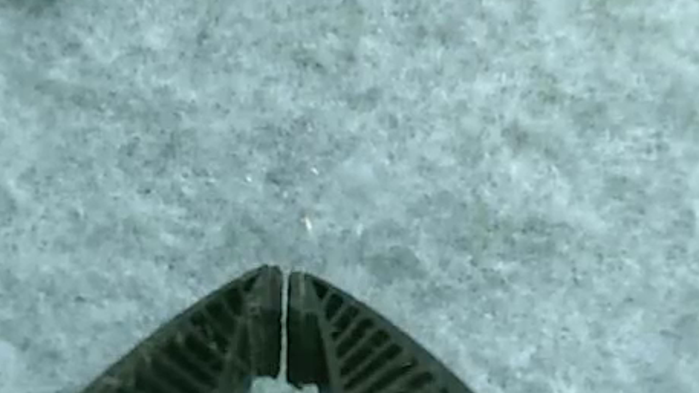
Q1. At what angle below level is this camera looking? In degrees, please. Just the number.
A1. 84

